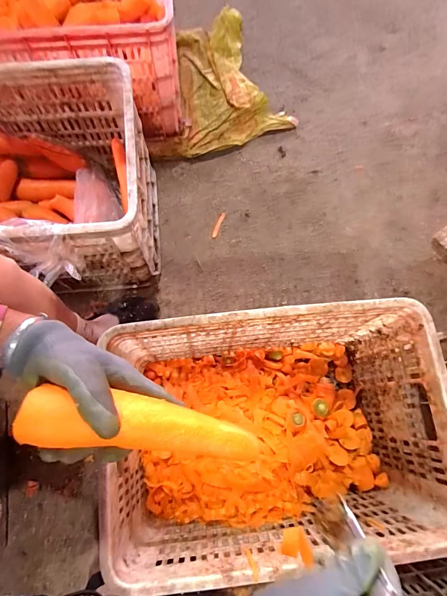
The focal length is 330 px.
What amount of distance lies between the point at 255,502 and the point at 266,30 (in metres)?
1.275

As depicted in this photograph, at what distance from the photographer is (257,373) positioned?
0.681 m

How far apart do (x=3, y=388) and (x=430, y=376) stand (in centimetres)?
83.7

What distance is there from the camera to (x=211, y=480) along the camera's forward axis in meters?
0.546

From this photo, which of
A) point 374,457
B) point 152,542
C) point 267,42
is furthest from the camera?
point 267,42

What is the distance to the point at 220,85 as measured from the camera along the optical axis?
935 mm

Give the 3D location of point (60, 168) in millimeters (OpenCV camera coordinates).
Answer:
(-382, -293, 780)

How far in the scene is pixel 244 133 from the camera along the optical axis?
3.018 ft

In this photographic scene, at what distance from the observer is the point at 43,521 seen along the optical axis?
0.618 meters

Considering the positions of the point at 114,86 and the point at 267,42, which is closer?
the point at 114,86

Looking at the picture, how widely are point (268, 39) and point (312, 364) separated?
0.974 meters

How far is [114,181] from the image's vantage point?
0.844 m

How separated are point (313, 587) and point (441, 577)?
43.1cm

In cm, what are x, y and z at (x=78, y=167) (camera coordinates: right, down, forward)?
(-34.3, -29.9, 78.8)

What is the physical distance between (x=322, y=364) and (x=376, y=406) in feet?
0.432

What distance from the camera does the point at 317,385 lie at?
69.3 cm

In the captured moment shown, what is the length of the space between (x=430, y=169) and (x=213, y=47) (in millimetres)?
691

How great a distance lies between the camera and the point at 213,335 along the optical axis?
0.580 m

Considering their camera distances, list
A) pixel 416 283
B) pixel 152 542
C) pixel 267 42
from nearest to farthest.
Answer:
pixel 152 542 → pixel 416 283 → pixel 267 42

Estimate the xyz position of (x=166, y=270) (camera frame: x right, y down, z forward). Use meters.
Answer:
(-0.145, -0.060, 0.815)

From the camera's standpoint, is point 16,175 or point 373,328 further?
point 16,175

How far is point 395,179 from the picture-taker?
0.924 m

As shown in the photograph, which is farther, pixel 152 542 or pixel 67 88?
pixel 67 88
